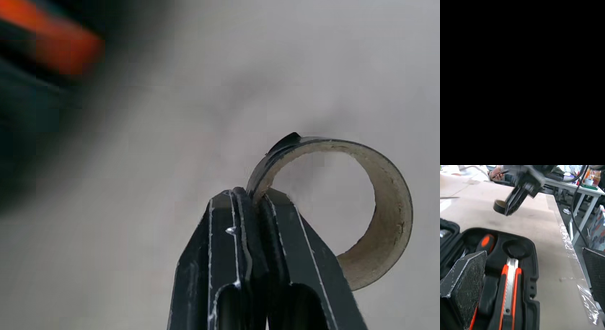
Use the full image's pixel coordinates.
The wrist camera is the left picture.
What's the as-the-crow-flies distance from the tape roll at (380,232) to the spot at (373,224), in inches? It comes to 0.2 inches.
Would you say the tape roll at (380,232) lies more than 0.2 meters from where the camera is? No.
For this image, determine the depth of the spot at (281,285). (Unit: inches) It's roughly 2.3 inches from the lens.
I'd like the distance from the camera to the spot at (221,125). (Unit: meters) Depth: 0.137 meters.
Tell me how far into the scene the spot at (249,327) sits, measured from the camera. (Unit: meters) The depth is 0.060 meters.
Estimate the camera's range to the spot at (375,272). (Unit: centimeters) Estimated at 9.0 centimeters.
